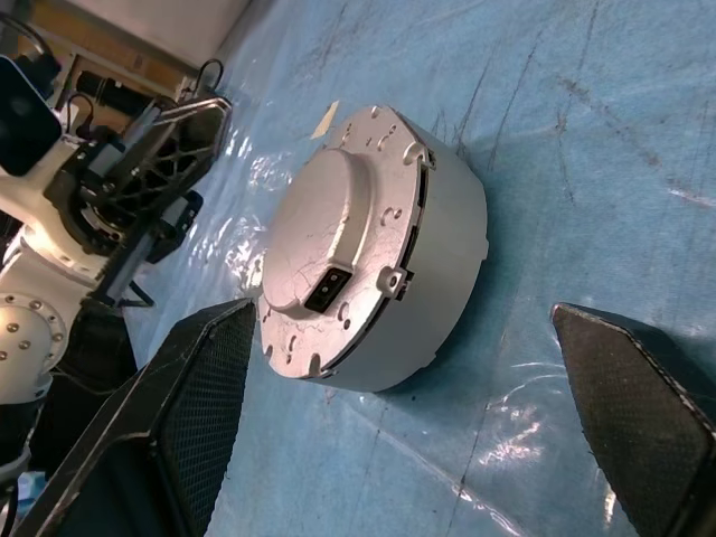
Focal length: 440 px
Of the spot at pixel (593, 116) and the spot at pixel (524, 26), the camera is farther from the spot at pixel (524, 26).
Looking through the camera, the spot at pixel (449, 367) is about 5.1 inches away.
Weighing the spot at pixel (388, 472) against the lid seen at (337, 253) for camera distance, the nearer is the lid seen at (337, 253).
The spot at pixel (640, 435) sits 2.7 inches from the camera.
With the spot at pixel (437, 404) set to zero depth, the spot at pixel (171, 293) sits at 12.9 inches.
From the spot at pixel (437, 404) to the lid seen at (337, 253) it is 2.2 inches.
